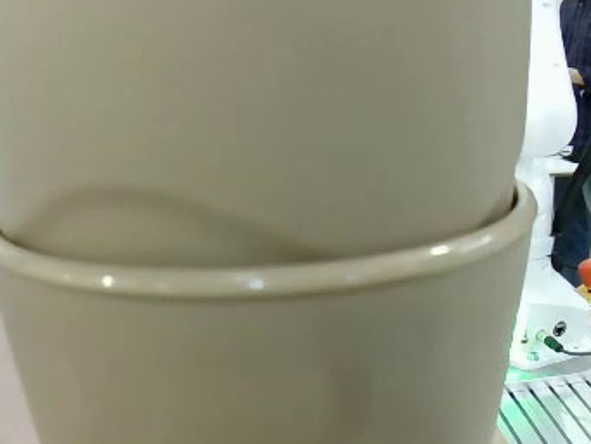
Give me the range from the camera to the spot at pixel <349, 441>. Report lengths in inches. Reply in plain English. The spot at pixel <349, 441> is at a depth of 2.7 in.
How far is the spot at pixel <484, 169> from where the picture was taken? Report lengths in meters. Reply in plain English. The camera is separated from the spot at pixel <484, 169> by 0.067 m.
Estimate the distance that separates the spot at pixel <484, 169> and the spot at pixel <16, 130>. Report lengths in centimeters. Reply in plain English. Between the spot at pixel <484, 169> and the spot at pixel <16, 130>, the distance is 5.0 cm.
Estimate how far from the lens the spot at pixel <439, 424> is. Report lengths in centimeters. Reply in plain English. The estimated depth of the spot at pixel <439, 424> from the camera is 7.2 cm.
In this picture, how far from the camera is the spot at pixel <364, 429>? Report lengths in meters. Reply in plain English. From the lens, the spot at pixel <364, 429> is about 0.067 m away.
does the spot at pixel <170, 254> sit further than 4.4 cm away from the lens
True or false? true
